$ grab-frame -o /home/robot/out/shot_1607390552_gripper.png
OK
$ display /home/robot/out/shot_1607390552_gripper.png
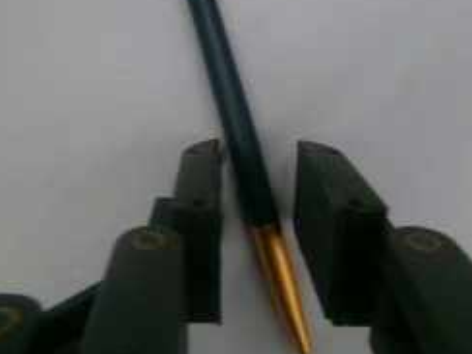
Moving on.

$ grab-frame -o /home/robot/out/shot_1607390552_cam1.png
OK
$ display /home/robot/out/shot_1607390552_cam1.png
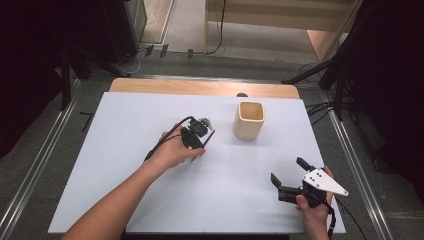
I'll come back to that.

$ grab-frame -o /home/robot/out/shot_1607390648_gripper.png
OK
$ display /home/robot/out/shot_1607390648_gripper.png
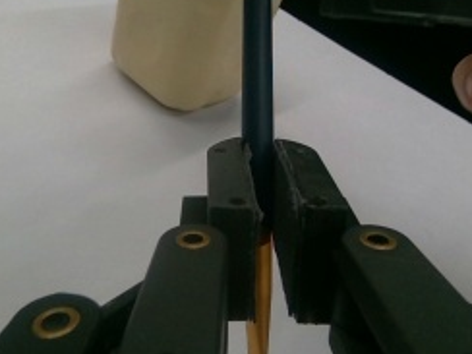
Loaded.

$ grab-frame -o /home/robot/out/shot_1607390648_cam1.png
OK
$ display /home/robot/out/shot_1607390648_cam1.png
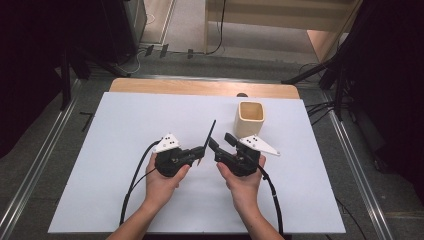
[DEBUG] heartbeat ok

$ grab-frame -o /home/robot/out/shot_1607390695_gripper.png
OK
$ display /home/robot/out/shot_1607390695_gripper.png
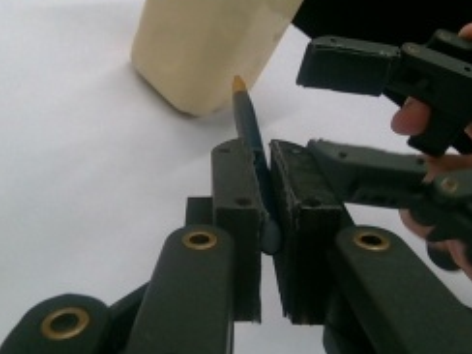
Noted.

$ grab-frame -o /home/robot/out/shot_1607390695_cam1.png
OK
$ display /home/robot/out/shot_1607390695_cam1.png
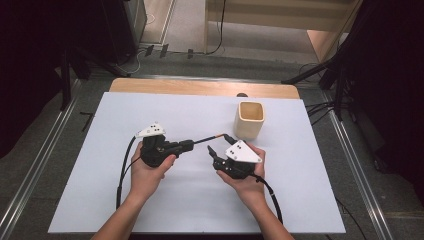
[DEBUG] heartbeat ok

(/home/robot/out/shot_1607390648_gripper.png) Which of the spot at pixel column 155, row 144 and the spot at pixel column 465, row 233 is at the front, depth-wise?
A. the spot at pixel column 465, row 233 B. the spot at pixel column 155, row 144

B

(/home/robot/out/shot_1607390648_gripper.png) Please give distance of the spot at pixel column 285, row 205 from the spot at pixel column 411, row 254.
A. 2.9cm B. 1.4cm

A

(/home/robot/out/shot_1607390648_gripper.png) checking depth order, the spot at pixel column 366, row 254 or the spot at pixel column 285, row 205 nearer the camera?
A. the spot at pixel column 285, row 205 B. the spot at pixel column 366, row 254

B

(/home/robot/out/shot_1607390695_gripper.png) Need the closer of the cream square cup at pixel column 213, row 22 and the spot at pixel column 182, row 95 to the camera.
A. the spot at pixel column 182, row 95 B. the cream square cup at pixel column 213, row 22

B

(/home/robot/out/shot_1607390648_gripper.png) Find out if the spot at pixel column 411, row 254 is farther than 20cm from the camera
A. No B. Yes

A

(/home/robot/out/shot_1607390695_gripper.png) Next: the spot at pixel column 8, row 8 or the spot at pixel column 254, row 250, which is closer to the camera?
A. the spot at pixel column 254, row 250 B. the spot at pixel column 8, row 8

A

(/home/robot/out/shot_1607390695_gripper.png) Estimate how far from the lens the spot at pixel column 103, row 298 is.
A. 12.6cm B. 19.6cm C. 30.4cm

B

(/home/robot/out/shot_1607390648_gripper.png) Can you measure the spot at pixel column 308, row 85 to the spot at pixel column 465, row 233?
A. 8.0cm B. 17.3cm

B

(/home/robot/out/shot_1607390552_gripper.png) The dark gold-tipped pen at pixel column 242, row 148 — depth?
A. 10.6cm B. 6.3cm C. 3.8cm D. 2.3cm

A

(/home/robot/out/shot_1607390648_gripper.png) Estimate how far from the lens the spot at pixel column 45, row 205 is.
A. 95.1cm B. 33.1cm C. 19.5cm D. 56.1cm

C

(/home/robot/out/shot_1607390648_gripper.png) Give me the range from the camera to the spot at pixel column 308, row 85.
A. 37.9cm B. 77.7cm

A

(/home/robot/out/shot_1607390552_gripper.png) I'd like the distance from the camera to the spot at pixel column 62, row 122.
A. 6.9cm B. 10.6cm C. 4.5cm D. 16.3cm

B

